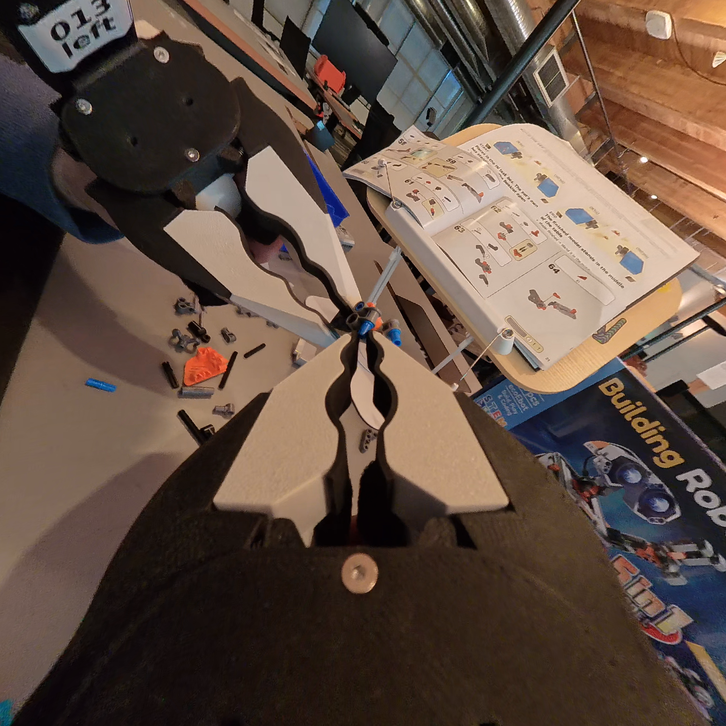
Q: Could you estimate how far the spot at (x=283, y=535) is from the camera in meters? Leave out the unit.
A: 0.058
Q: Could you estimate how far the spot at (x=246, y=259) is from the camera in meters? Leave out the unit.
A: 0.147
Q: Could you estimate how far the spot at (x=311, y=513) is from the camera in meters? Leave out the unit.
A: 0.070
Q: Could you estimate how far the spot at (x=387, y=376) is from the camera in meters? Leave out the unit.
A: 0.102
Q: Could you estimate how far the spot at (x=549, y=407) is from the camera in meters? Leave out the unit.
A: 0.351
